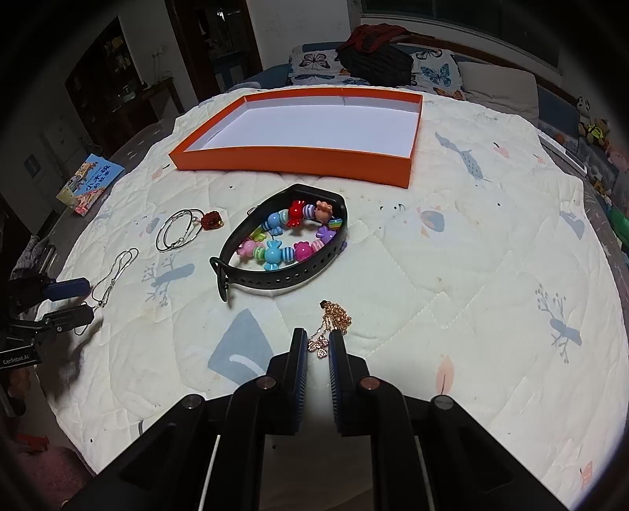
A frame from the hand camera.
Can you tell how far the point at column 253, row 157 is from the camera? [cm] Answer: 20.7 centimeters
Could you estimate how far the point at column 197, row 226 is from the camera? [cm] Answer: 20.0 centimeters
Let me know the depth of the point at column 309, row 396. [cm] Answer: 10.9 centimeters
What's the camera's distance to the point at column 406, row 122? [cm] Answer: 24.1 centimeters
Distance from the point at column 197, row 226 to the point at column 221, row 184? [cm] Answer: 6.0 centimeters
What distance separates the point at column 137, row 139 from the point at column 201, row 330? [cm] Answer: 71.2 centimeters
